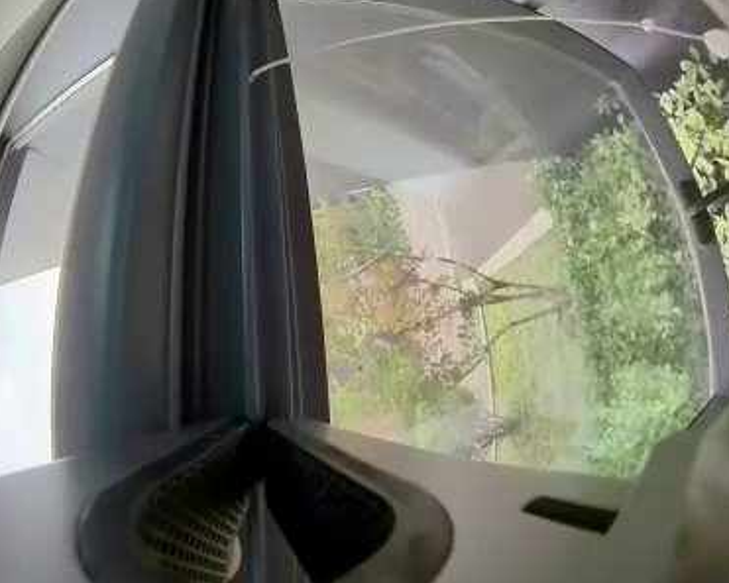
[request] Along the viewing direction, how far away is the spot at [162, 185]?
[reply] 3.8 in.
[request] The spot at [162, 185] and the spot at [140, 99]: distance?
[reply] 2.0 in.
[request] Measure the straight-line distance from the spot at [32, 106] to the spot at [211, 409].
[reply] 28.0 in.
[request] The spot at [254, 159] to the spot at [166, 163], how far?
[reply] 1.6 in.
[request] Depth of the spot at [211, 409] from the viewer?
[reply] 3.9 in.
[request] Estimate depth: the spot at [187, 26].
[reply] 4.4 in.
